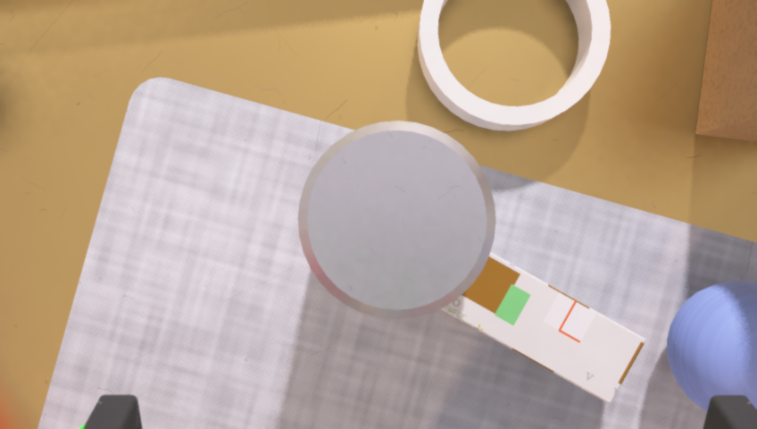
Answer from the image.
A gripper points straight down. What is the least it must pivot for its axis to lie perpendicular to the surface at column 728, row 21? approximately 90 deg
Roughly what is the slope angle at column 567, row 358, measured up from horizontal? approximately 0 deg
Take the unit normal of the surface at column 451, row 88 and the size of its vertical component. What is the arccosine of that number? approximately 0 deg
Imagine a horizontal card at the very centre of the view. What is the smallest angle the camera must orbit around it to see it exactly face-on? approximately 1 deg
